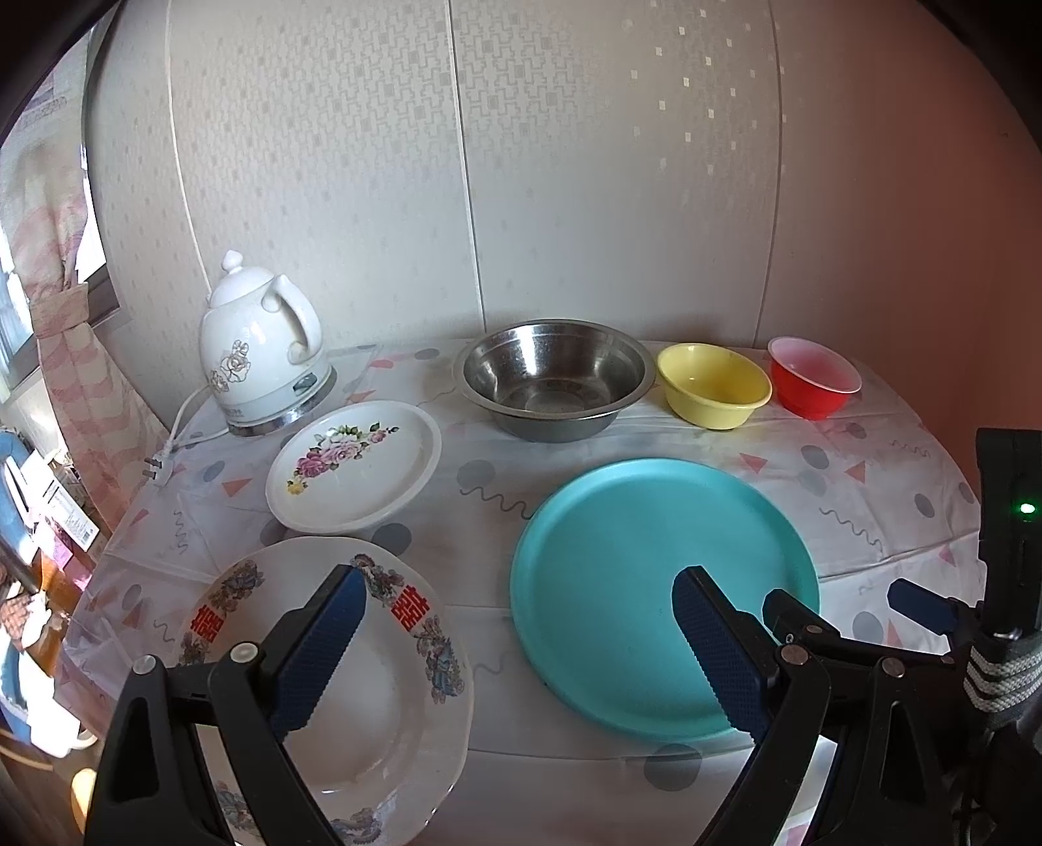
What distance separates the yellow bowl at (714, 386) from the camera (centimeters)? It's about 37.9 cm away.
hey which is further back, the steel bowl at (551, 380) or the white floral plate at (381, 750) That would be the steel bowl.
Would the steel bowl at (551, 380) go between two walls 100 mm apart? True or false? False.
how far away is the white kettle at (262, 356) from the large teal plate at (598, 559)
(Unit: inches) Approximately 14.4 in.
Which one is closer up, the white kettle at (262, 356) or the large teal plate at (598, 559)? The large teal plate, by the look of it.
